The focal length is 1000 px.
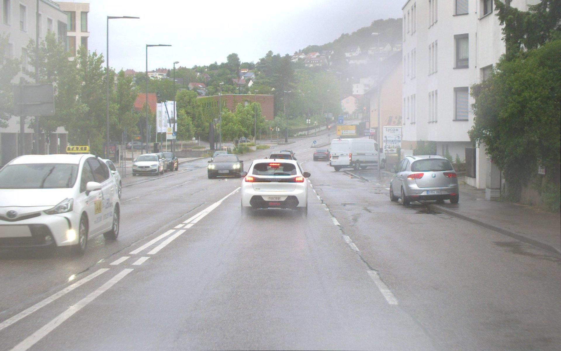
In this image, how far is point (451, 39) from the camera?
180ft

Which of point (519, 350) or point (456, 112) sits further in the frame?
point (456, 112)

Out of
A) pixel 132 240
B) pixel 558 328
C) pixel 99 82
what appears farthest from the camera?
pixel 99 82

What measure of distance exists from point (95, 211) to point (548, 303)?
7707 mm

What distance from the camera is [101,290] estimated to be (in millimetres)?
11528

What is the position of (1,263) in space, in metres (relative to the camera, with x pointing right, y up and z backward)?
(-3.98, -1.31, -14.41)

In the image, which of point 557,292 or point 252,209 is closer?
point 557,292

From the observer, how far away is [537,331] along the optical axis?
29.2 ft

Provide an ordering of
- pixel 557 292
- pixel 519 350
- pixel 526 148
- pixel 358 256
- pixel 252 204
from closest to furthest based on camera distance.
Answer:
pixel 519 350 → pixel 557 292 → pixel 358 256 → pixel 252 204 → pixel 526 148

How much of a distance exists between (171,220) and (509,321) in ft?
49.1

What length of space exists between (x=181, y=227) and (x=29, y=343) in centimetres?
1317

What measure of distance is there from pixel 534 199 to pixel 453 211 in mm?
2742

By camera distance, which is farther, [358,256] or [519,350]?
[358,256]

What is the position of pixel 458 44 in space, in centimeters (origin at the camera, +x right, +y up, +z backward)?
(973, 683, -5427)

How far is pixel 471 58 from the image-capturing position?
53.9 meters

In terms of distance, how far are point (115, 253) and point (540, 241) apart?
749 centimetres

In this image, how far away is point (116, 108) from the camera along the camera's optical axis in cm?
7391

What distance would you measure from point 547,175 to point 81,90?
132ft

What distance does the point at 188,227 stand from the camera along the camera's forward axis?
21.5m

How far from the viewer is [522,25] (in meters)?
29.3

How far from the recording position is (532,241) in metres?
18.4

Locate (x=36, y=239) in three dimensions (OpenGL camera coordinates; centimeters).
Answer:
(-369, -103, -1527)

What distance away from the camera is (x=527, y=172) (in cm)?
2863
